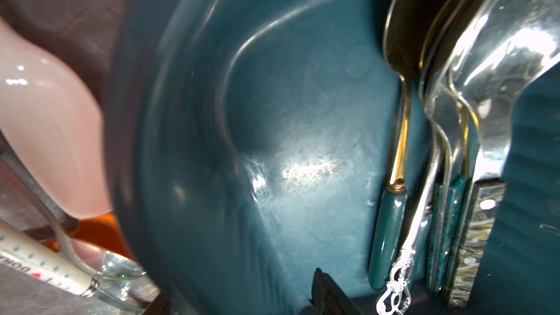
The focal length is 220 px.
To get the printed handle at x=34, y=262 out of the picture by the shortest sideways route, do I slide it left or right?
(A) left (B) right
(A) left
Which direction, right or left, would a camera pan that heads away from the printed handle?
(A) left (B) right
(B) right
